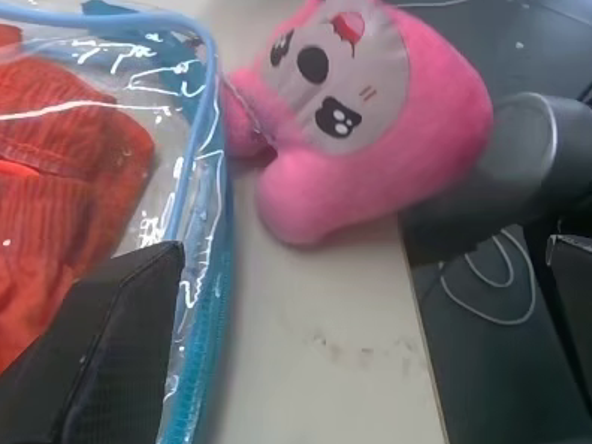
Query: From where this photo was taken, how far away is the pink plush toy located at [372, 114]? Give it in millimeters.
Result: ~203 mm
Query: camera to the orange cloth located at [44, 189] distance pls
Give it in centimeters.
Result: ~20.3 cm
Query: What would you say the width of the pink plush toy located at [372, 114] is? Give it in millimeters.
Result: ~91 mm
